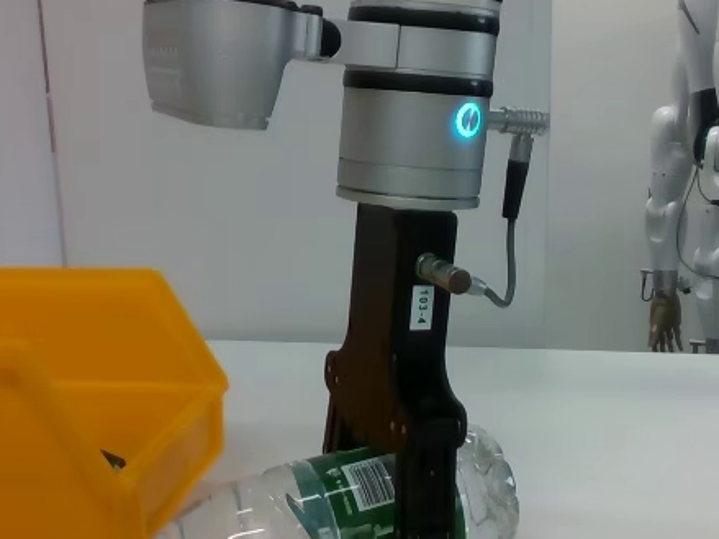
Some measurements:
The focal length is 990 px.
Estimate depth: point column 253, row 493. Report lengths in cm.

38.7 cm

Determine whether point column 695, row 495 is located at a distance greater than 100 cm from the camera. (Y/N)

N

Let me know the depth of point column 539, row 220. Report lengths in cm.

79.2 cm

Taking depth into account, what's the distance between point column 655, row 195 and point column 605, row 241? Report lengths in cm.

26.9 cm

